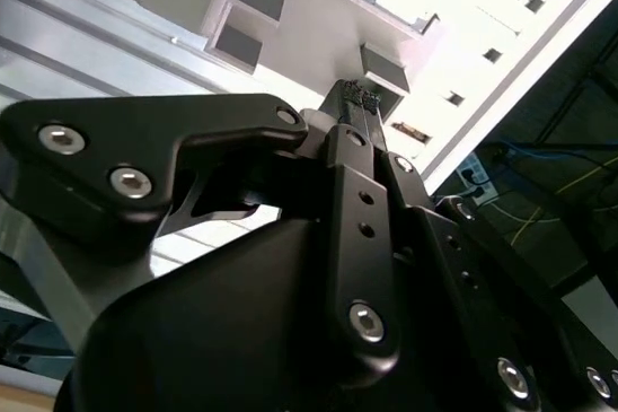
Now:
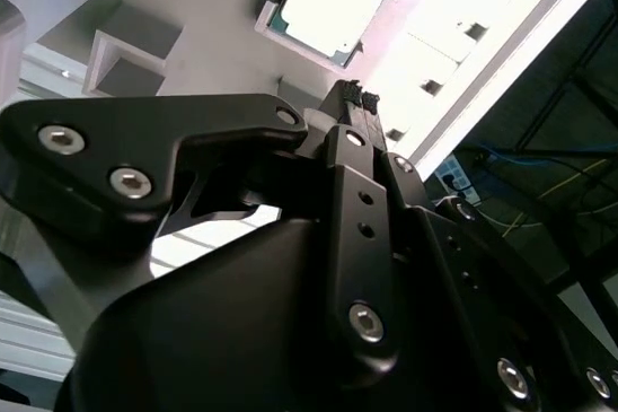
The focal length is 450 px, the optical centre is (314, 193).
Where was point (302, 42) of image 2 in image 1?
[388, 10]
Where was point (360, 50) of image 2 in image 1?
[437, 18]
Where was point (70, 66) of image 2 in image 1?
[178, 32]
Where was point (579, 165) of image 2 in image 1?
[600, 159]
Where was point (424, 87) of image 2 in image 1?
[486, 55]
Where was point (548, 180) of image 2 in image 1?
[566, 175]
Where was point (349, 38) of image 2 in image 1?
[429, 7]
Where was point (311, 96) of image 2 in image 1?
[390, 62]
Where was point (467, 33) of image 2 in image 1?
[526, 6]
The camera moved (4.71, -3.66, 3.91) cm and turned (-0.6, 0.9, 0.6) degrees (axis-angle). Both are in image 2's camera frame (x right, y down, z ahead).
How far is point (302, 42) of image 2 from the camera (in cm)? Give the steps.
Match in image 1: (388, 10)
Lens distortion: small
Without the rotation = (388, 10) rotated by (0.6, -0.9, -0.6) degrees = (379, 4)
Disparity in x = 379 - 302 = 77 px
Pixels from centre = 379 - 314 = 65 px
Depth = (focal length * move right - pixels from centre * move ahead) / disparity = (450 * 4.71 - 65 * 3.91) / 77 = (2119.5 - 254.15) / 77 = 1865.35 / 77 = 24.2 cm
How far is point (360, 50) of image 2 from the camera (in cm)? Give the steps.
Match in image 1: (437, 18)
Lens distortion: small
Without the rotation = (437, 18) rotated by (0.6, -0.9, -0.6) degrees = (428, 12)
Disparity in x = 428 - 360 = 68 px
Pixels from centre = 428 - 314 = 114 px
Depth = (focal length * move right - pixels from centre * move ahead) / disparity = (450 * 4.71 - 114 * 3.91) / 68 = (2119.5 - 445.74) / 68 = 1673.76 / 68 = 24.6 cm
